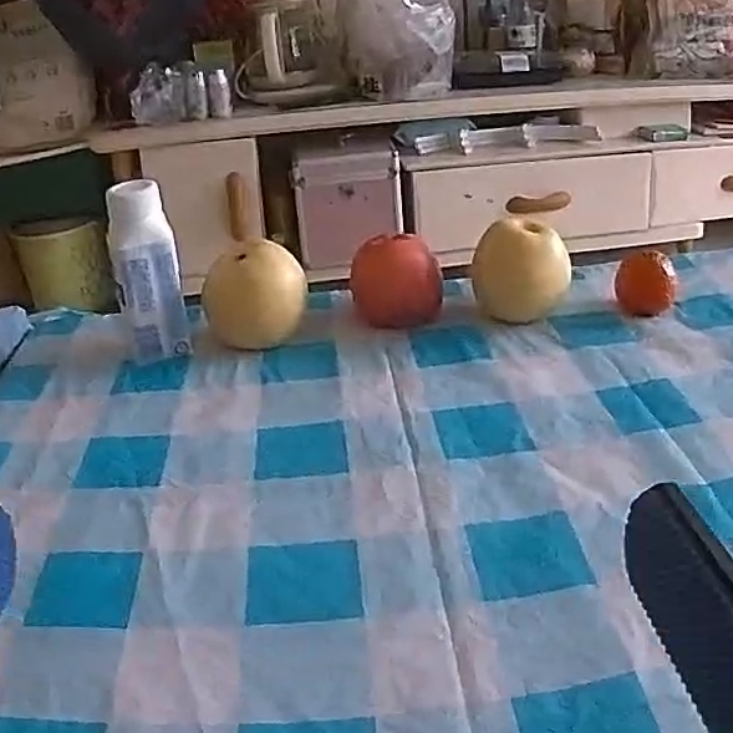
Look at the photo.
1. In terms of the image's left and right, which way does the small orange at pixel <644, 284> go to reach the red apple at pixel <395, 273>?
left
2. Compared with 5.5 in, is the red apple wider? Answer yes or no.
no
